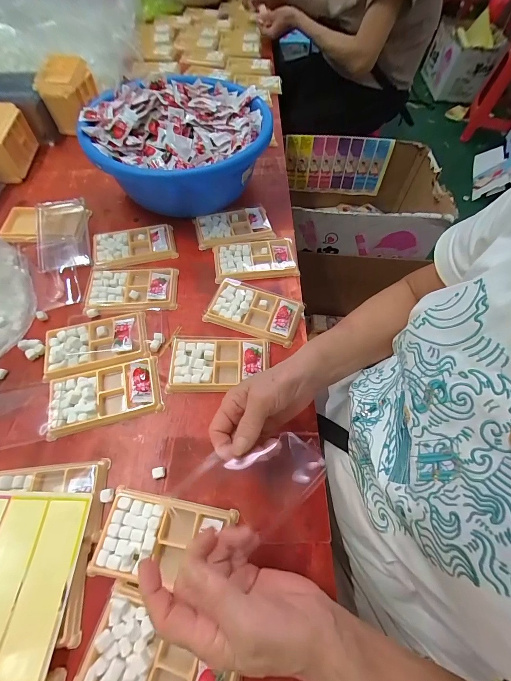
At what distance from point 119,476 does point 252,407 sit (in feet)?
0.628

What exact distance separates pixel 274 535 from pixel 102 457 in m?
0.218

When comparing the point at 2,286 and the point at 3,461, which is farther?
the point at 2,286

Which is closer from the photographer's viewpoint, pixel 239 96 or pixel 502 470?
pixel 502 470

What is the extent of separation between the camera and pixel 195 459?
0.351m

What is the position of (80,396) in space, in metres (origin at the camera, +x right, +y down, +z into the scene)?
(-0.221, 0.070, 0.371)

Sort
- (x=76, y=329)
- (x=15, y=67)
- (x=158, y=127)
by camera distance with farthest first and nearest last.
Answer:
1. (x=15, y=67)
2. (x=158, y=127)
3. (x=76, y=329)

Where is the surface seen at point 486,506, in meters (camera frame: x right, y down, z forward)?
(0.134, 0.096, 0.171)

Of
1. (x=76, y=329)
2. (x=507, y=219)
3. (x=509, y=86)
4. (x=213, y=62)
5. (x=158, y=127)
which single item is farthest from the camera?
(x=509, y=86)

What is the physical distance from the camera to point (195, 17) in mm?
1006

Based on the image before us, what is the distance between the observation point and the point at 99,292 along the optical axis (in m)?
0.454

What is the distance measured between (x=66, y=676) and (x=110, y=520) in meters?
0.121

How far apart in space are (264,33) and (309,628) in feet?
4.483

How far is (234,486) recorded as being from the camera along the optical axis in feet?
1.122

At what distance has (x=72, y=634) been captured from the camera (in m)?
0.271

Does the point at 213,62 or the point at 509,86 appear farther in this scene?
the point at 509,86

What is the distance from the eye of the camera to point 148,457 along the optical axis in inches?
13.84

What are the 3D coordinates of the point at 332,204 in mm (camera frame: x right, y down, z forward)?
(285, -505, 1089)

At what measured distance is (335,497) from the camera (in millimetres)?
363

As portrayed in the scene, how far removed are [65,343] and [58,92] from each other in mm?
573

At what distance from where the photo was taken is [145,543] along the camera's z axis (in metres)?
0.296

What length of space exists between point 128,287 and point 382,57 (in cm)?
101.7

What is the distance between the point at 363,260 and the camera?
86.8 centimetres
